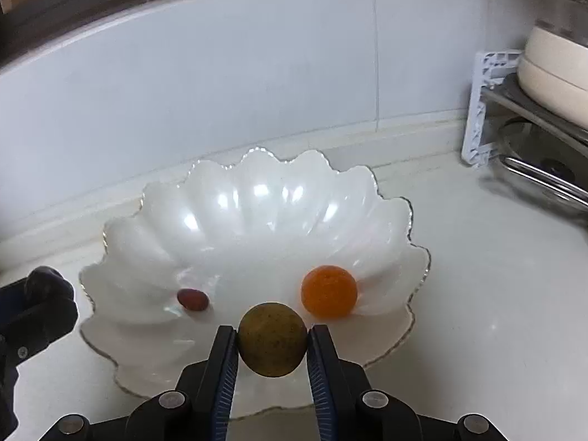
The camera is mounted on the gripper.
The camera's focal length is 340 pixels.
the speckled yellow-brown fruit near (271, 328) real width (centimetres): 2.4
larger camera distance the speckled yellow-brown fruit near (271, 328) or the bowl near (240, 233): bowl
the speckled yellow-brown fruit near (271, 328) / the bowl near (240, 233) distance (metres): 0.255
